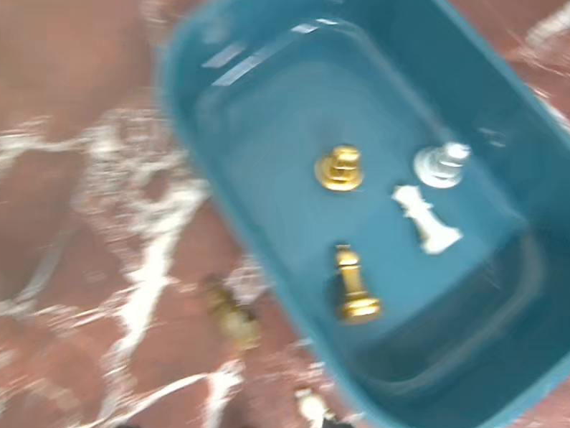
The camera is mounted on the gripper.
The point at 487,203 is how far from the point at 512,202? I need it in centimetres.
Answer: 1.4 cm.
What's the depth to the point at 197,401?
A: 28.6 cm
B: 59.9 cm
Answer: A: 28.6 cm
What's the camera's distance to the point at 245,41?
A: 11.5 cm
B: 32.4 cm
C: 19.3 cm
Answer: B: 32.4 cm
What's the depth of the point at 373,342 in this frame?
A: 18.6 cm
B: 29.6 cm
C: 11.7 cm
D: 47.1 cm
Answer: B: 29.6 cm
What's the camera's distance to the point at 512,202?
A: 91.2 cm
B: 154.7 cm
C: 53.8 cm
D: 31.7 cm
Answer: D: 31.7 cm
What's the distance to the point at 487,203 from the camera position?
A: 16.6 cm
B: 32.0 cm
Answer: B: 32.0 cm
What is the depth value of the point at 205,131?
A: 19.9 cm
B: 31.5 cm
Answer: B: 31.5 cm
